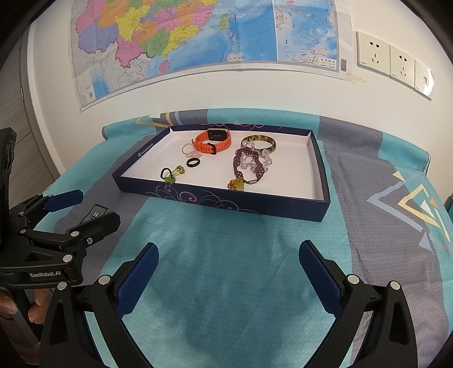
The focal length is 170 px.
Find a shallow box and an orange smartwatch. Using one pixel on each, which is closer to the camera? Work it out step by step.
Shallow box: at (293, 189), depth ≈ 20.9 cm
Orange smartwatch: at (220, 136), depth ≈ 31.4 cm
Depths: 20.9 < 31.4
Closer: shallow box
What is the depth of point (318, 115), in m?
0.313
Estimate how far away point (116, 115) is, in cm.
46.3
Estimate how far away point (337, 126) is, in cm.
29.9
